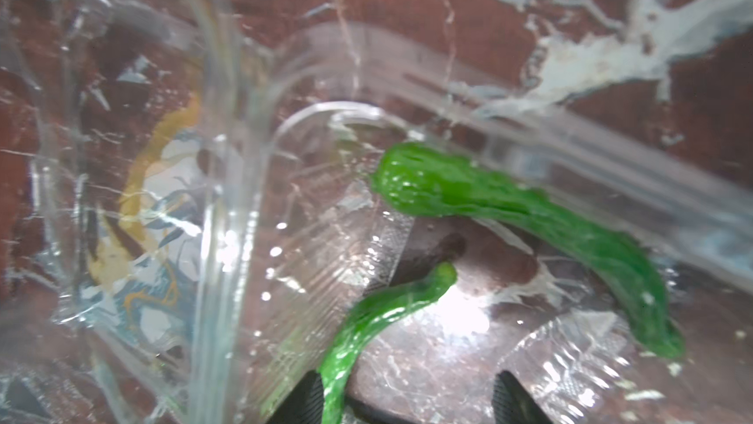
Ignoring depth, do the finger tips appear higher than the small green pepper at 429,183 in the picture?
No.
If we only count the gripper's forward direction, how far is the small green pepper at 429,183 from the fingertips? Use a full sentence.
The along-axis distance from the fingertips to the small green pepper at 429,183 works out to 2.6 cm.
